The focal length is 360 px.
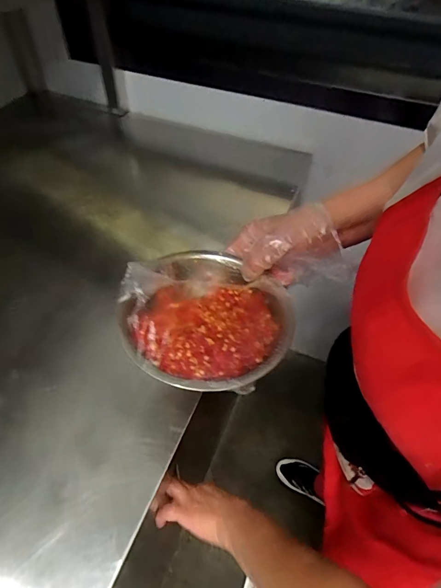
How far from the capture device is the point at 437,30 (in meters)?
1.07

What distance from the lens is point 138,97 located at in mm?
797

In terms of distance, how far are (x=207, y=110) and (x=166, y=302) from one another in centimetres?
69.2

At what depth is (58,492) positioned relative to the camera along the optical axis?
36.2 centimetres

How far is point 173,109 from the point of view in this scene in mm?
857

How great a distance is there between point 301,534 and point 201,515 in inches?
27.56

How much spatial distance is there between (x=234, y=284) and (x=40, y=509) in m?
0.29

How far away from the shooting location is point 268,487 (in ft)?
3.43

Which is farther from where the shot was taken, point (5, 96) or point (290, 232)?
point (5, 96)

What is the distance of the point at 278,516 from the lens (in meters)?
1.00

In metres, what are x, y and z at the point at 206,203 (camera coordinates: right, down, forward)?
(-0.041, -0.271, 1.071)

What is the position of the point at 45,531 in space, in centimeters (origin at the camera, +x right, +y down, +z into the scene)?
(-16.8, 22.7, 34.3)

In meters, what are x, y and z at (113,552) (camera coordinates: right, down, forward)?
(-0.102, 0.248, 0.342)

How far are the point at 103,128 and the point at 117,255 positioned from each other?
1.367 feet

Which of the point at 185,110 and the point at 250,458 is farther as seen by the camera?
the point at 250,458

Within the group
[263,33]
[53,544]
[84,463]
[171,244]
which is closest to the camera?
[53,544]

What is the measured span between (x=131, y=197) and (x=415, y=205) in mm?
809

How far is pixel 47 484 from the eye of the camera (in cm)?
36.5

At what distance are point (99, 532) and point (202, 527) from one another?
0.13 meters

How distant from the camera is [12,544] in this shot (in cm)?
33.4

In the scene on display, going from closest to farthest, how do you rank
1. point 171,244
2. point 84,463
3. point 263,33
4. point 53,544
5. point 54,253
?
point 53,544
point 84,463
point 263,33
point 54,253
point 171,244

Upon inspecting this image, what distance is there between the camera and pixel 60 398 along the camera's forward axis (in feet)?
1.41

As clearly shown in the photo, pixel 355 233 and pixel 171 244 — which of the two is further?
pixel 171 244
